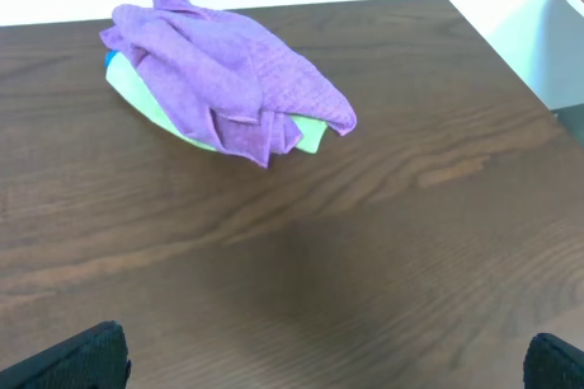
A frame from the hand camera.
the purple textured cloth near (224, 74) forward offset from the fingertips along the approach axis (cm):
31.4
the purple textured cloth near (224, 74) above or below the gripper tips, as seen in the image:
above
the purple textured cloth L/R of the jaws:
left
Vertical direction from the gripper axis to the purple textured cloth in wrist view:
up
